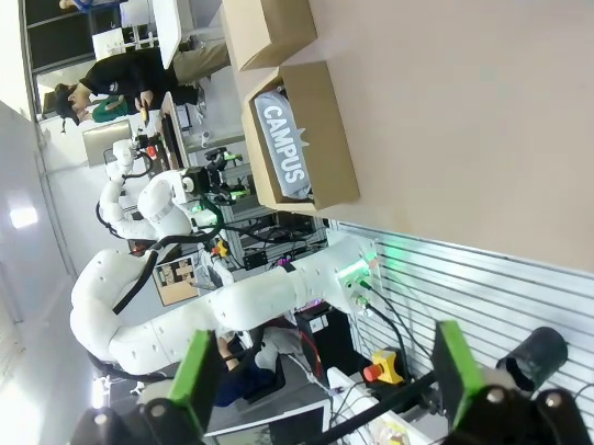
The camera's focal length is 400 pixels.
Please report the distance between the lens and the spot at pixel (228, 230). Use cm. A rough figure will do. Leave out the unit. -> 236
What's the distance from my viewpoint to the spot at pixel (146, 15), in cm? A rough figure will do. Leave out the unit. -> 417
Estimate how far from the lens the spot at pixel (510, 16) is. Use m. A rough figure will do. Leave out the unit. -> 0.31
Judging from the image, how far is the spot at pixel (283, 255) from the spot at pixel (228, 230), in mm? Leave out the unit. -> 464
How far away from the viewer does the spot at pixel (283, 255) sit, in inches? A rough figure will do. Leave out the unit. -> 104
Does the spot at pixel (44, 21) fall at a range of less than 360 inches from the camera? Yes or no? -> yes
